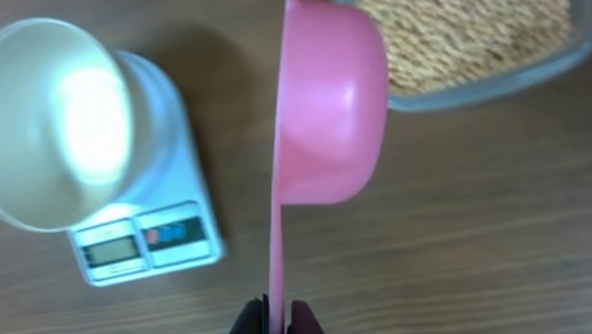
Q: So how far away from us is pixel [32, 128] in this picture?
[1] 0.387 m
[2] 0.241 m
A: [1] 0.387 m
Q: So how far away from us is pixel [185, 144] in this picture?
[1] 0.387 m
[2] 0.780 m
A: [1] 0.387 m
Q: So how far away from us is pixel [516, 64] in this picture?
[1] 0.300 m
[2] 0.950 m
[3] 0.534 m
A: [1] 0.300 m
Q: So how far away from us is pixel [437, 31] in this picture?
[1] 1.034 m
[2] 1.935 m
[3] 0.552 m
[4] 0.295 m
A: [4] 0.295 m
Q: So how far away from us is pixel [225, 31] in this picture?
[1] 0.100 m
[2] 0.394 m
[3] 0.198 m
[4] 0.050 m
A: [2] 0.394 m
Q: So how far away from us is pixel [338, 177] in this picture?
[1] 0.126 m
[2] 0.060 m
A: [1] 0.126 m
